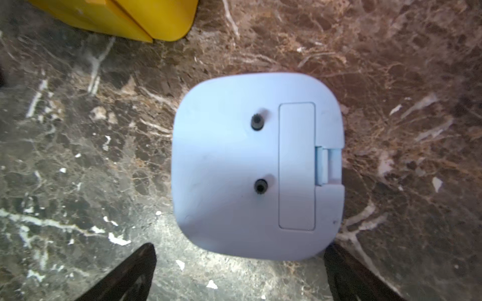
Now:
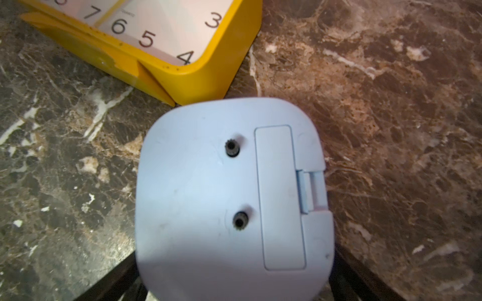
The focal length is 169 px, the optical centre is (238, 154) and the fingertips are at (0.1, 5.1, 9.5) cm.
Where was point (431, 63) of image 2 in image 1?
out of view
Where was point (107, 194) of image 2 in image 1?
[119, 132]
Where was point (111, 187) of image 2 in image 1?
[120, 126]
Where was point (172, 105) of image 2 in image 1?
[151, 42]
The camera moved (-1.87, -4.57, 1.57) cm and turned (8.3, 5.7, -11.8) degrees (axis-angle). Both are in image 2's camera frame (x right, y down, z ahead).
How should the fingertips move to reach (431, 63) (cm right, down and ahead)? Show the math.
Match in image 1: out of view, so can't triangulate
Depth ≈ 12.7 cm
Right of the camera ≈ 14.5 cm
Down from the camera ≈ -6.4 cm
Offset = (right, down, depth) - fingertips = (14.5, -6.4, 12.7) - (0.1, 5.1, 9.5) = (14.4, -11.5, 3.2) cm
Is that point where the fingertips would close? no
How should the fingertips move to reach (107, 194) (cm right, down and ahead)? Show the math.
Match in image 1: (119, 132)
Lens distortion: small
Without the rotation = (119, 132) rotated by (-8.3, -5.7, 11.8) degrees = (100, 129)
Disparity in y = 129 - 194 = -65 px
Pixels from centre = 129 - 154 = -25 px
Depth = (focal length · move down - pixels from centre · move ahead) / disparity = (169 · (-4.57) - (-25) · 1.57) / (-65) = (-772.33 - (-39.25)) / (-65) = -733.08 / (-65) = 11.3 cm
Right of the camera ≈ -8.8 cm
Down from the camera ≈ 2.5 cm
Offset = (right, down, depth) - fingertips = (-8.8, 2.5, 11.3) - (0.1, 5.1, 9.5) = (-8.9, -2.6, 1.8) cm
Is that point where the fingertips would close? no
